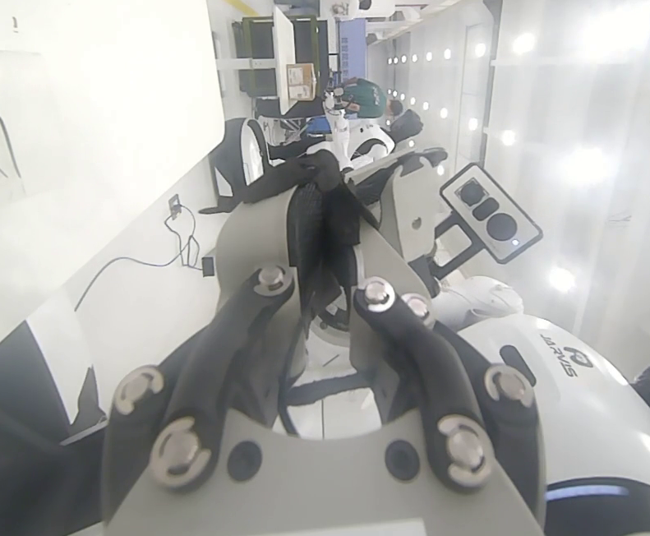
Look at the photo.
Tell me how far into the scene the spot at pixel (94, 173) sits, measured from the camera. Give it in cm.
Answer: ~36.4 centimetres
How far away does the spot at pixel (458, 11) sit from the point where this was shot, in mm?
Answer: ~5466 millimetres
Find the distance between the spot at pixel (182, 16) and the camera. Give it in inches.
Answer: ~21.4 inches
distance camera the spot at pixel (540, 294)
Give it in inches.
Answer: ~199.3 inches
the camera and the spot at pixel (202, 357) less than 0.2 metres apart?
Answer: Yes
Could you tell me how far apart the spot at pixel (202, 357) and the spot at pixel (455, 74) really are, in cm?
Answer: ~716.8 centimetres
